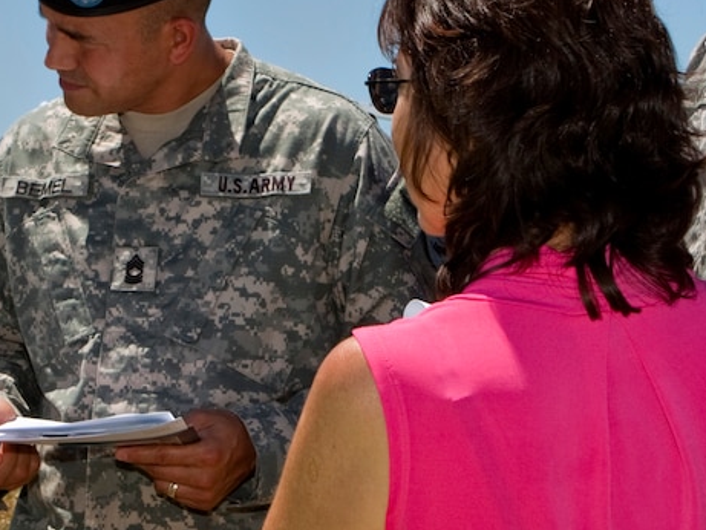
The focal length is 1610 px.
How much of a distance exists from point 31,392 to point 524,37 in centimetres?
210

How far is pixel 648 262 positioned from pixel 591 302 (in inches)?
3.8

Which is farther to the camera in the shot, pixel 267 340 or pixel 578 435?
pixel 267 340

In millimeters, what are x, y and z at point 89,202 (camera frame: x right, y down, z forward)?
(-572, -134, 3483)

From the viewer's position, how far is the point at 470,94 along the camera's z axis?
1767 millimetres

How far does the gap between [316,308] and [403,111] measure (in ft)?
5.15

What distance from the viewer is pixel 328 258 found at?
342 centimetres

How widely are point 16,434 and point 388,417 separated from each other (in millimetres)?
1295

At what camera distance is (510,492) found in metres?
1.69

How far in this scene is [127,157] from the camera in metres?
3.51

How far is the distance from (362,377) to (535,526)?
0.24 meters

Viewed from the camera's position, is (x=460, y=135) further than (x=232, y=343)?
No

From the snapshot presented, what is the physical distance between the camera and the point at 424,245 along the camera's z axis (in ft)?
11.4

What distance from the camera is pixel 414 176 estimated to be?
189 centimetres

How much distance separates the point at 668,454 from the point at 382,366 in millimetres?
323

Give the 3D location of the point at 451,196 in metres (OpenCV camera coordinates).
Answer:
(0.11, -0.08, 1.84)

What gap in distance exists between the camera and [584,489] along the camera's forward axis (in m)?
1.70

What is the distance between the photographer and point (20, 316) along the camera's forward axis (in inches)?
138

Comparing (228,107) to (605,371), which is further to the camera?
(228,107)

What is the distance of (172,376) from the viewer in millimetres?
3313

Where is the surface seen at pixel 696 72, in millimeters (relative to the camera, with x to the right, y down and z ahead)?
(681, -382, 3225)
